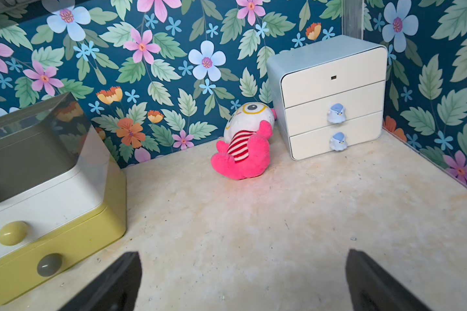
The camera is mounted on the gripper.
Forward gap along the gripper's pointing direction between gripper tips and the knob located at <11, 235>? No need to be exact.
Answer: About 14 cm
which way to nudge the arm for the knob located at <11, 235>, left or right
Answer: Left
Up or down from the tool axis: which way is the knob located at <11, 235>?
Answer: Down
